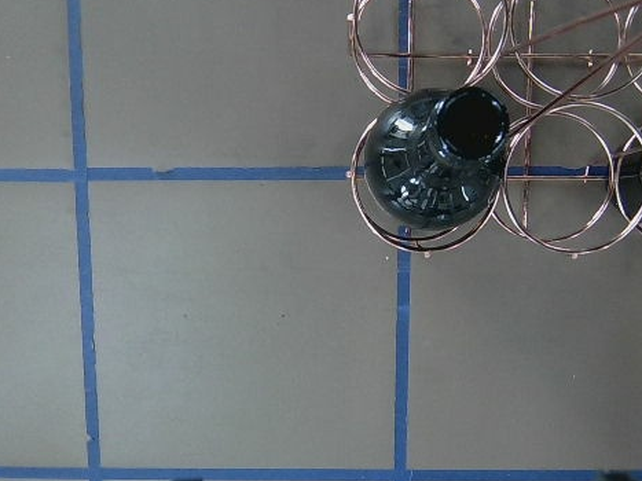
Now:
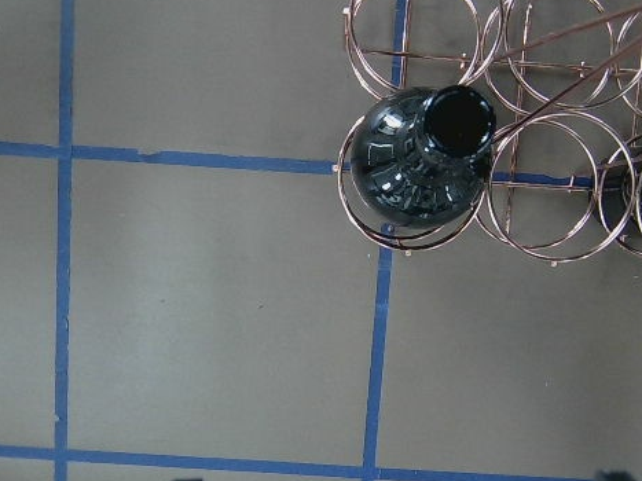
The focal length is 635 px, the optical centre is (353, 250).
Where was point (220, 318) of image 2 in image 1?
[243, 329]
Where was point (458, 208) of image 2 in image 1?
[475, 207]
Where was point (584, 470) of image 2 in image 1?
[617, 461]
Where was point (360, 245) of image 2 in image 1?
[378, 248]
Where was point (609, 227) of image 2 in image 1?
[628, 215]
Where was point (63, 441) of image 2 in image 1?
[97, 460]
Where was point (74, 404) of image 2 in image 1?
[105, 423]
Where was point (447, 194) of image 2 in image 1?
[463, 194]
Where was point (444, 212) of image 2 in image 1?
[461, 212]
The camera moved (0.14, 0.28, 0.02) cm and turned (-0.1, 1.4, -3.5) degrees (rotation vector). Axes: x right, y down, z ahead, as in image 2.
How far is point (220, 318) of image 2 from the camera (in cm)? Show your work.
Same point in image 1: (243, 329)
Lens distortion: small
With the camera's turn undone = (243, 329) rotated by (0.1, -1.4, 3.5) degrees = (222, 321)
Shift in y = 321 − 318 = 3 px, too small to triangulate
Depth by eye ≈ 49.0 cm
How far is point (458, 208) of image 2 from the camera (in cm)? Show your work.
Same point in image 1: (475, 207)
Lens distortion: small
With the camera's turn undone = (475, 207) rotated by (0.1, -1.4, 3.5) degrees = (461, 213)
Shift in y = 213 − 208 = 5 px, too small to triangulate
Depth by eye ≈ 31.7 cm
